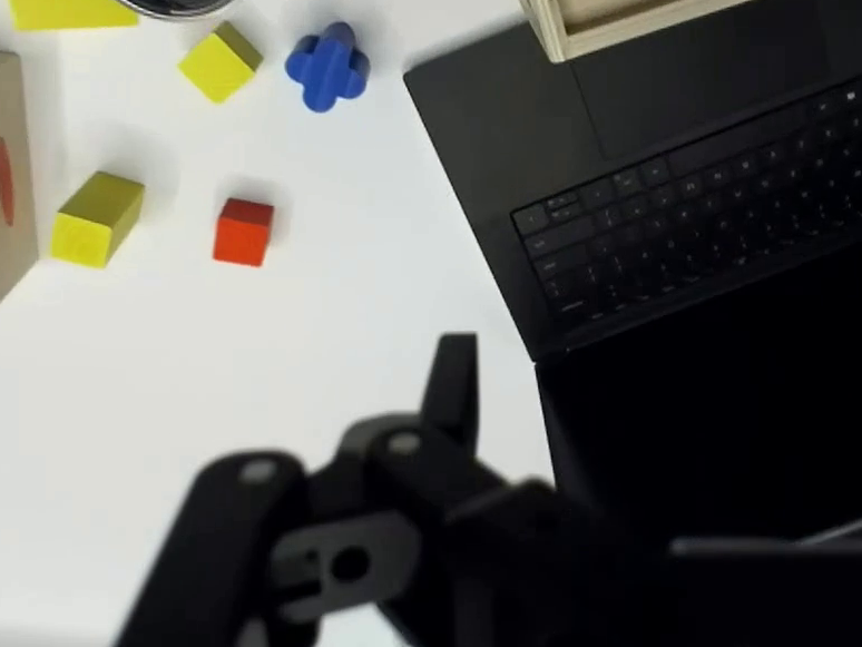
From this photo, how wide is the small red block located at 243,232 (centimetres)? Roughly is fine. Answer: I'd estimate 3 cm.
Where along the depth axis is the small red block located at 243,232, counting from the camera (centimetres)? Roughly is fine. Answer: Estimated at 50 cm.
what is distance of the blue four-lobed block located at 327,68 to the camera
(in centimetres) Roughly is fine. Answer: Somewhere near 43 cm.
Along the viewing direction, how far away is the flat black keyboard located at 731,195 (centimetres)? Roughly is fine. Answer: Approximately 55 cm.
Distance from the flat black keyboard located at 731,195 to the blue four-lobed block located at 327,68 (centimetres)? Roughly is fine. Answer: 27 cm or so.
